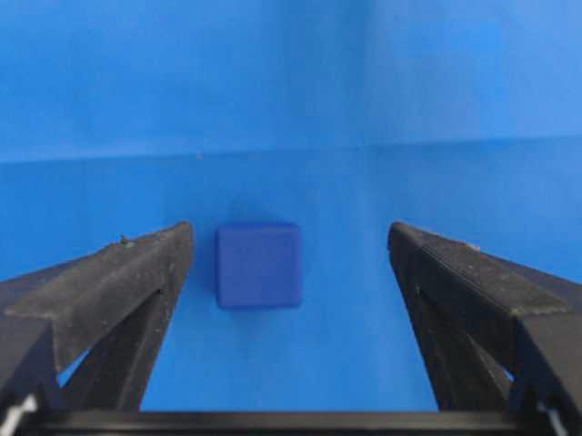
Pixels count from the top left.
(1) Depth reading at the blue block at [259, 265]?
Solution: 269 mm
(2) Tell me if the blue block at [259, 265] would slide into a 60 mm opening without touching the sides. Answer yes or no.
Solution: yes
